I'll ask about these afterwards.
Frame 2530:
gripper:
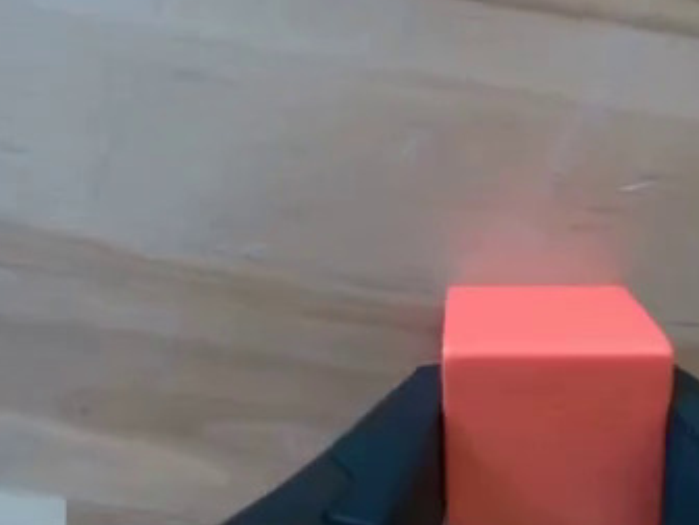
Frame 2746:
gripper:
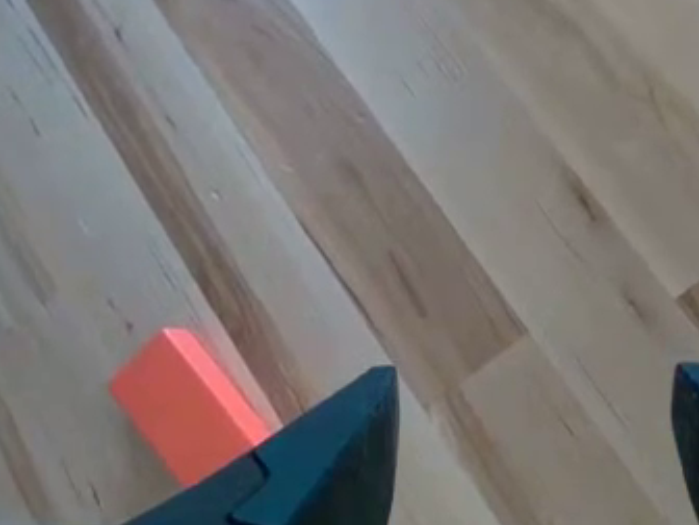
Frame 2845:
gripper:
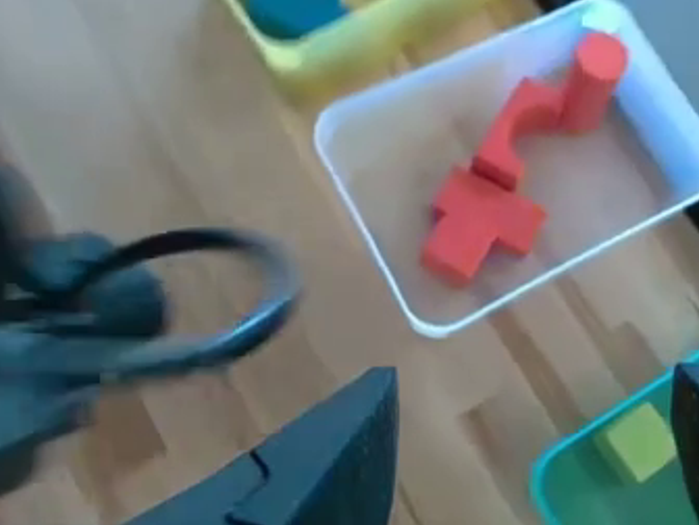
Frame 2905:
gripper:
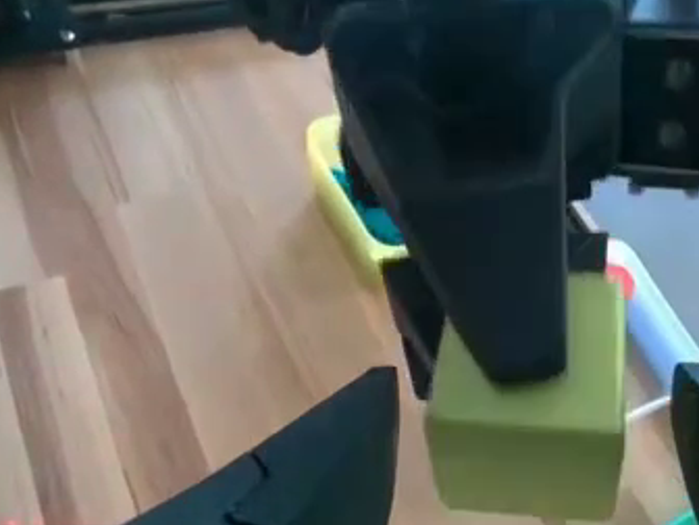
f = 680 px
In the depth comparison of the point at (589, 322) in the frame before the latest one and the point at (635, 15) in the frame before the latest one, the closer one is the point at (589, 322) in the frame before the latest one.
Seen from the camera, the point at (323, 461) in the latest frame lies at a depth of 7.3 cm.
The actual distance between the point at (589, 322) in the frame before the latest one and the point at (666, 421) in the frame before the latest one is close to 7.0 cm.
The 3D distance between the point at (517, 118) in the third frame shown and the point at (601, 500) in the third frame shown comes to 21.8 cm.
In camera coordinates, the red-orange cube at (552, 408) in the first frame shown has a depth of 8.5 cm.
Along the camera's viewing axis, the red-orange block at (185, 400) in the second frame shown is 23.7 cm out.
